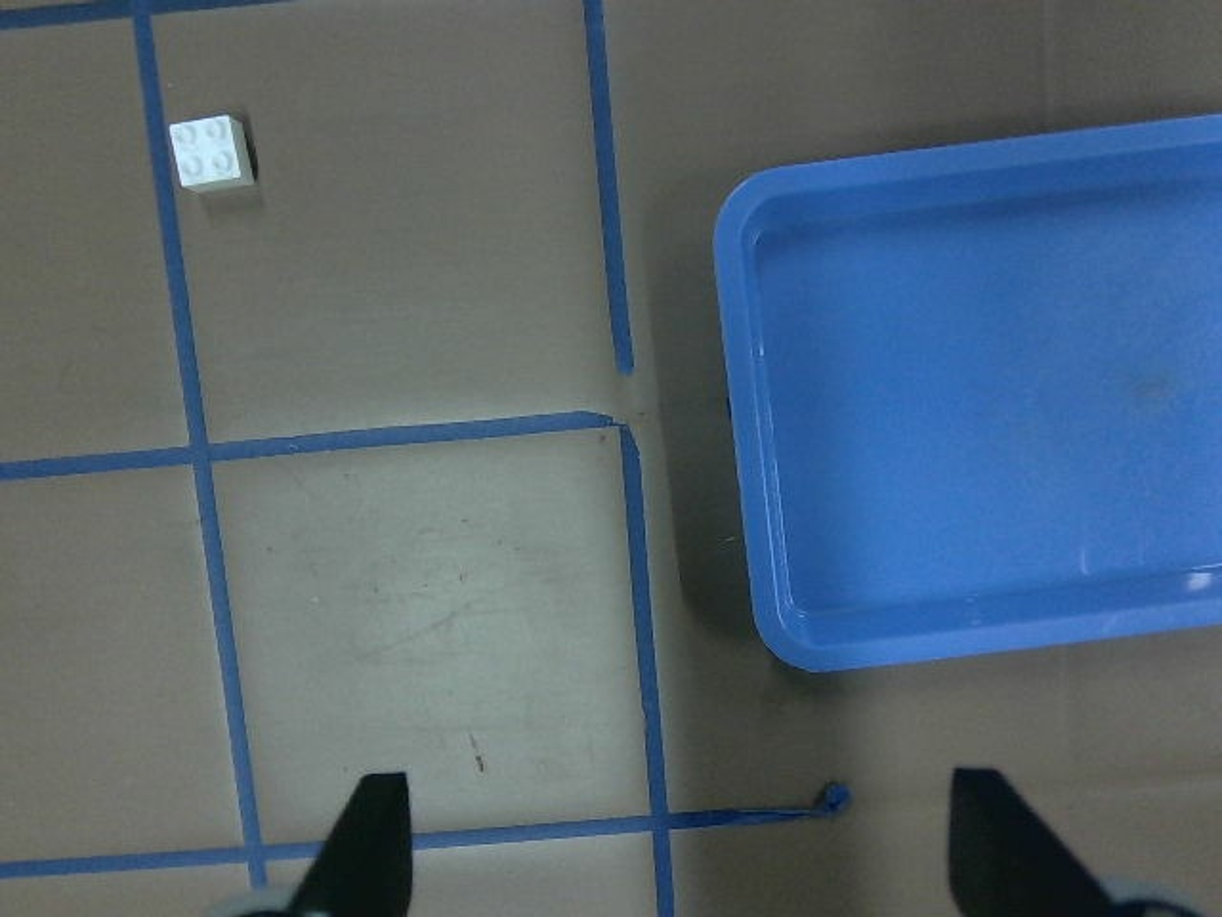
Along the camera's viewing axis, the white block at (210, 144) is 451 millimeters out.
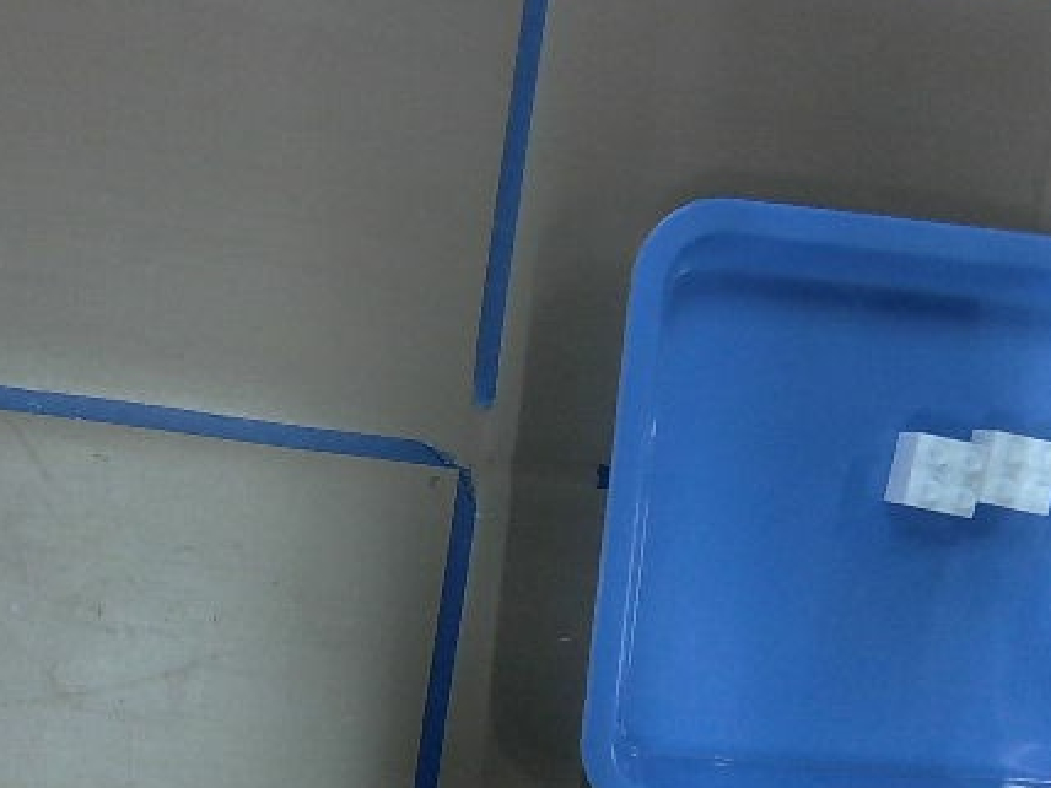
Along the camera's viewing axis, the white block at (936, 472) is 480 millimeters out.
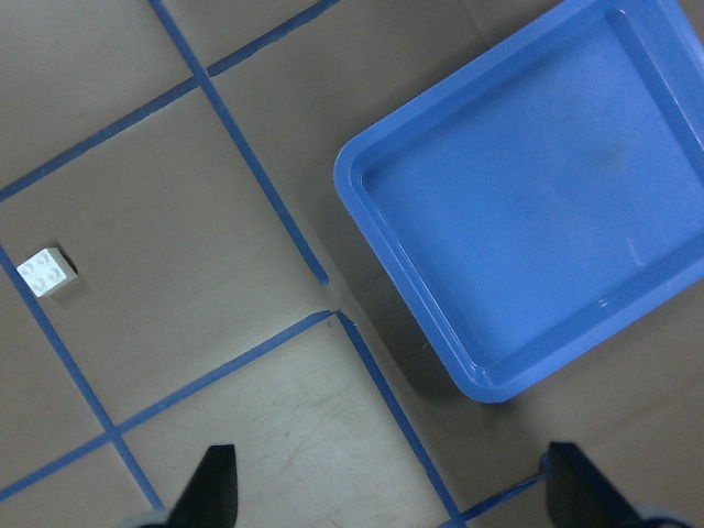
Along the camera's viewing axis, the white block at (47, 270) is 454 millimeters out.
